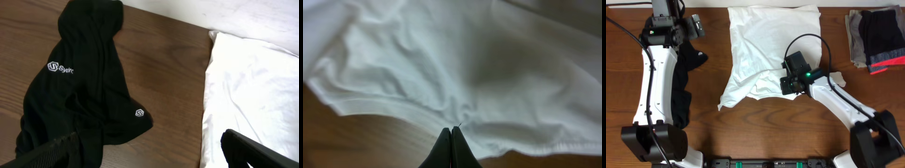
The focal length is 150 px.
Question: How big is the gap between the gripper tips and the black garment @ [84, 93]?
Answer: approx. 26.2 cm

